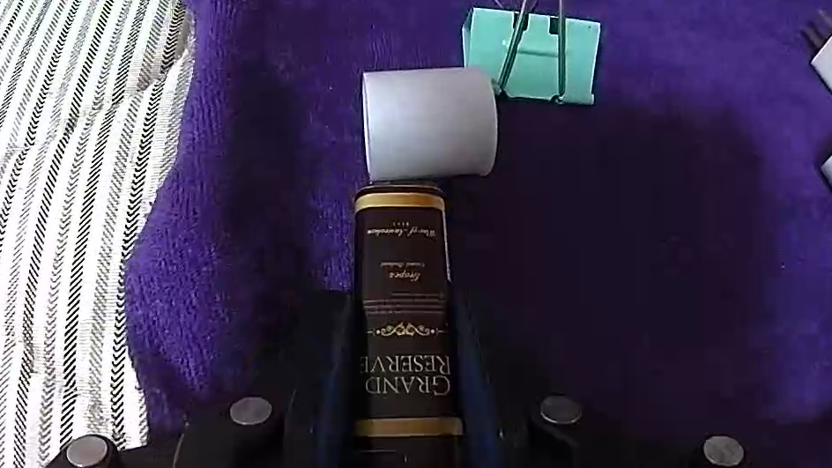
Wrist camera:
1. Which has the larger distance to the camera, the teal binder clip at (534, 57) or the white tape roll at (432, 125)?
the teal binder clip
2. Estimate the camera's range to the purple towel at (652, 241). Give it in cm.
14.4 cm
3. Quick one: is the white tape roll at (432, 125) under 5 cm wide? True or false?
true
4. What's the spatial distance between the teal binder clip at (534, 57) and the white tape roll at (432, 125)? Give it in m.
0.050 m
